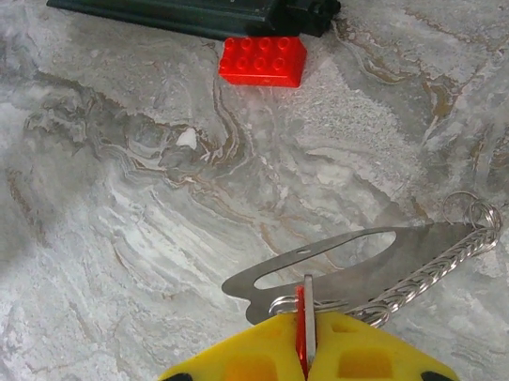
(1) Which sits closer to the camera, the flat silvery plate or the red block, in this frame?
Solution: The flat silvery plate
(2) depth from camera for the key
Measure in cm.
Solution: 8.2 cm
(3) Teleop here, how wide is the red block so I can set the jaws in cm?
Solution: 3.5 cm
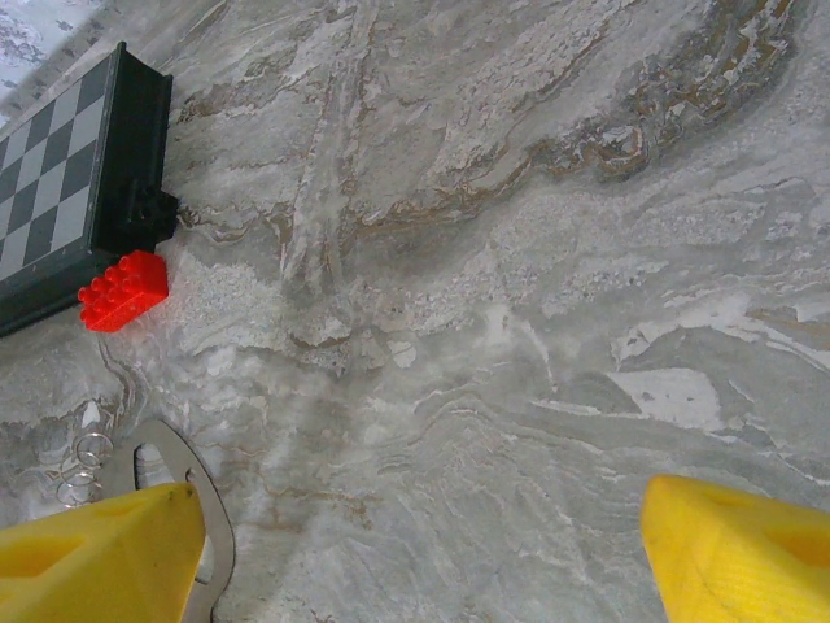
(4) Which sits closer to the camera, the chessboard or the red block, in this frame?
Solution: The red block
